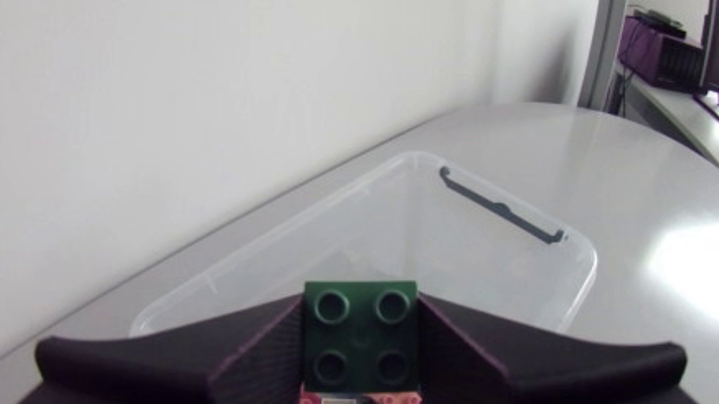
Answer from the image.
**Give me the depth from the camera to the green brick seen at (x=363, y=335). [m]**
The green brick seen at (x=363, y=335) sits 0.101 metres from the camera.

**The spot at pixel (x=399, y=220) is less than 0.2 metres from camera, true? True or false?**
False

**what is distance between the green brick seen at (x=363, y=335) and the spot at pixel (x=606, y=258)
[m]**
Straight-line distance, the green brick seen at (x=363, y=335) to the spot at pixel (x=606, y=258): 0.485 metres.

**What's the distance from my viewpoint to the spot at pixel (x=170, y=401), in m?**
The depth at the spot at pixel (x=170, y=401) is 0.044 metres.

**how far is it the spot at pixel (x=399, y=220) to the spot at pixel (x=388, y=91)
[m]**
Between the spot at pixel (x=399, y=220) and the spot at pixel (x=388, y=91), the distance is 0.364 metres.

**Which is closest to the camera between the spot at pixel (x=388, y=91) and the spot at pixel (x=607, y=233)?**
Between the spot at pixel (x=388, y=91) and the spot at pixel (x=607, y=233), the one more in the foreground is the spot at pixel (x=607, y=233).

